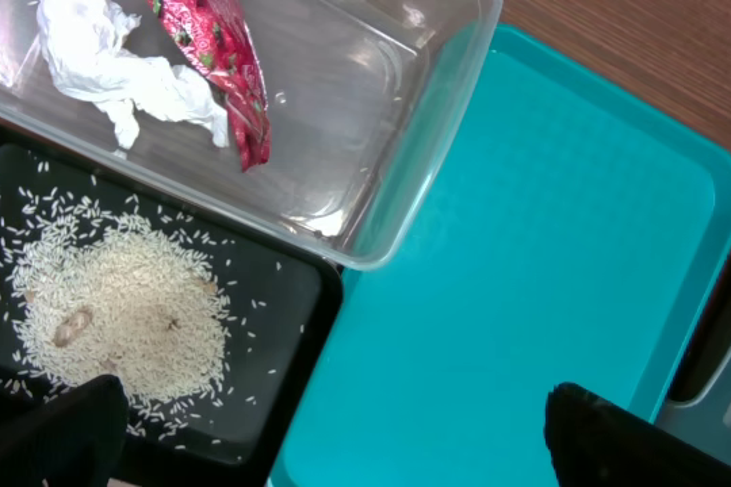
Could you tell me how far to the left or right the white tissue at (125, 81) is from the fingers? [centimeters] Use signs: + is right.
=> -13.7
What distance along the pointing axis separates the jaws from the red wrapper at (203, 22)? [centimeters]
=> 24.5
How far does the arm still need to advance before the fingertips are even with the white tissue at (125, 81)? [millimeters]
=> 224
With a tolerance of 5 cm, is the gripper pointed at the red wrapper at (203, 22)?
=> no
